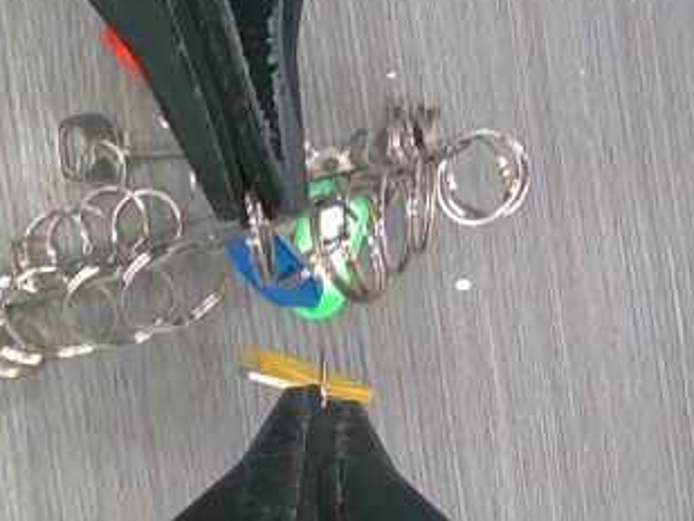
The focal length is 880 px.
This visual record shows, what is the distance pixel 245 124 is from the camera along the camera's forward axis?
13.3 centimetres

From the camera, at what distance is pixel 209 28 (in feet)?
0.392

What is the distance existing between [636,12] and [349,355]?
17.7cm

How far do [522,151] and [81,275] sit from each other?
165 mm

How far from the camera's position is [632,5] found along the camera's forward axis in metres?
0.349

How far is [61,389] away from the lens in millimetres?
283

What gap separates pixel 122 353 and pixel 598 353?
0.179m

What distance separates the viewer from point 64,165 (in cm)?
28.5

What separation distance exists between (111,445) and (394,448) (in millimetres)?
99

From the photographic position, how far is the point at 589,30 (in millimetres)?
343

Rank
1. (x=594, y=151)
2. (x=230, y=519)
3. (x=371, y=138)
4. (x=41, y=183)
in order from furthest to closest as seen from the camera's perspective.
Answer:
(x=594, y=151)
(x=371, y=138)
(x=41, y=183)
(x=230, y=519)

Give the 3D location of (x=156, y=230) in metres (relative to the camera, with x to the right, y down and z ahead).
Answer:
(-0.064, -0.010, 0.293)

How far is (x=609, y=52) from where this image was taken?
1.133ft

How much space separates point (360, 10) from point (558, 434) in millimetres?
173

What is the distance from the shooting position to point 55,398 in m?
0.282

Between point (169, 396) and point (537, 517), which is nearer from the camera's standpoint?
point (169, 396)

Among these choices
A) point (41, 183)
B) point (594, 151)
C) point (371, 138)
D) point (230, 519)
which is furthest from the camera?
point (594, 151)

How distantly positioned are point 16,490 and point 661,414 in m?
0.242

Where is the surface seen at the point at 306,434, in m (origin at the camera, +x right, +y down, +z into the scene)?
(-0.006, 0.024, 0.119)

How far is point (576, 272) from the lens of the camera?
0.338 metres

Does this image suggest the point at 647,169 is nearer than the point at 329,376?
No

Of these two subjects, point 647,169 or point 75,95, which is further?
point 647,169

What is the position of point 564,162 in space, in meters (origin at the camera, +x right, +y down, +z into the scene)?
(0.083, -0.037, 0.338)
